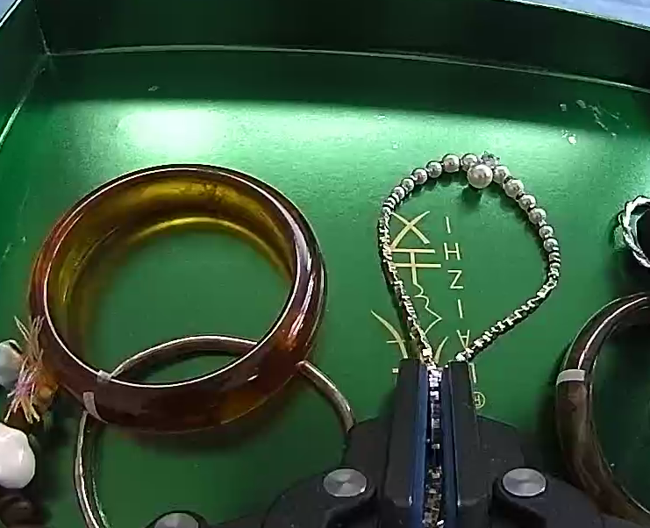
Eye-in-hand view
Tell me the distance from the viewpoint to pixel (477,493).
0.075 metres
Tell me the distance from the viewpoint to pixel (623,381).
0.130 metres
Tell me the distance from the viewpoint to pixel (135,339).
0.134 metres
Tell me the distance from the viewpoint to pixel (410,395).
0.105 metres
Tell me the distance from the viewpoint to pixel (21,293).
0.141 metres
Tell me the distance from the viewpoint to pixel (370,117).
0.179 metres
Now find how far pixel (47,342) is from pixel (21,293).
0.040 metres
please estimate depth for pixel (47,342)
0.112 metres
